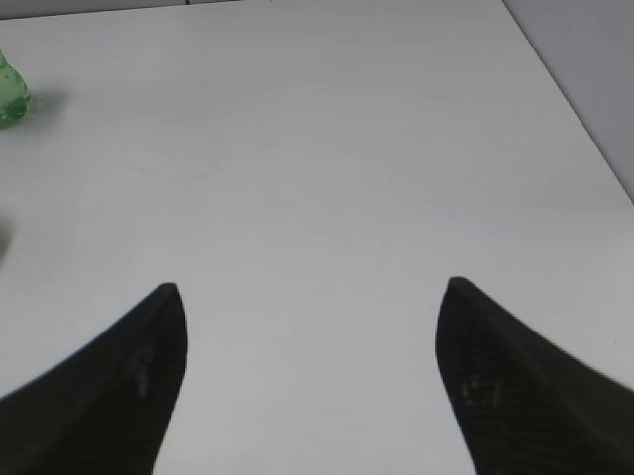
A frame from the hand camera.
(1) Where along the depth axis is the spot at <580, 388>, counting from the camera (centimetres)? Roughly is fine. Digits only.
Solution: 8
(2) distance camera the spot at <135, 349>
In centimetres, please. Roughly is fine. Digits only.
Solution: 9
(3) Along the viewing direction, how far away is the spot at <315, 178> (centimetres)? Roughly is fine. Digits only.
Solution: 43
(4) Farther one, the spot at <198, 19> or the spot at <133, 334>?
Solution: spot at <198, 19>
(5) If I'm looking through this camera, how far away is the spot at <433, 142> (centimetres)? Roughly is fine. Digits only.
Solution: 45
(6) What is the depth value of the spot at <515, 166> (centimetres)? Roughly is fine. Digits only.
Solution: 43
